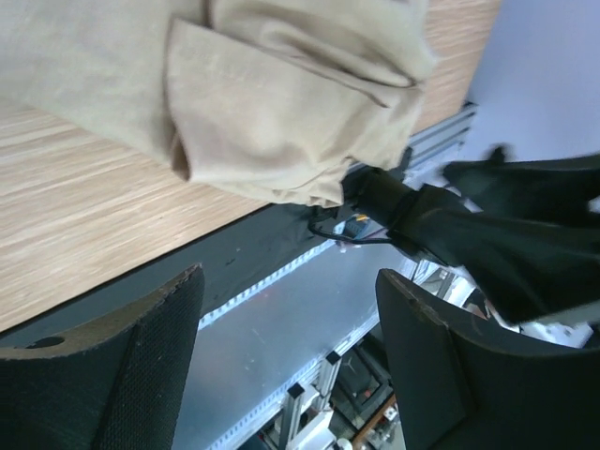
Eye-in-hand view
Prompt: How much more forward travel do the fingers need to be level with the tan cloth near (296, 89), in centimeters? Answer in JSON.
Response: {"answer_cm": 16.6}

